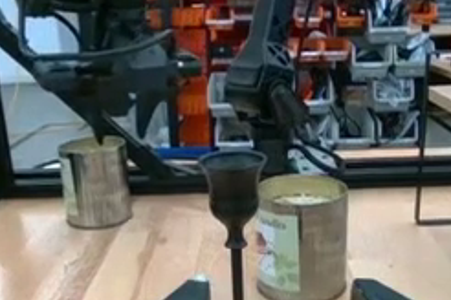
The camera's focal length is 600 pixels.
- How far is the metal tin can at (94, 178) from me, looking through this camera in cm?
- 66.2cm
